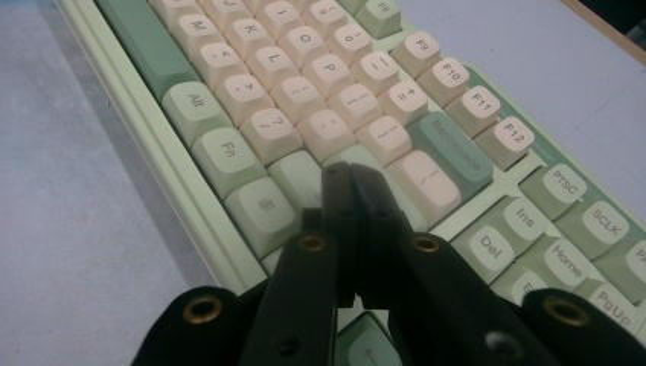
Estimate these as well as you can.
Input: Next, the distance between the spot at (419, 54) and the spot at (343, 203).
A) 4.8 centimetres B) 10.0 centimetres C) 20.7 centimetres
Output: B
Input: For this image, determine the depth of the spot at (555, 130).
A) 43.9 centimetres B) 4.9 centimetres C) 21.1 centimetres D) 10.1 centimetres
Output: C
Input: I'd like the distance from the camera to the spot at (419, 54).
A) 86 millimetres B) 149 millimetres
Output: B
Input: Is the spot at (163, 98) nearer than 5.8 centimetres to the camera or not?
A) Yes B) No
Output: B
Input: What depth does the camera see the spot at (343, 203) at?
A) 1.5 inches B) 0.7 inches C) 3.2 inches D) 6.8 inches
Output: C
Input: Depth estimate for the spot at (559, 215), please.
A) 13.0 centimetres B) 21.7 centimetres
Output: A
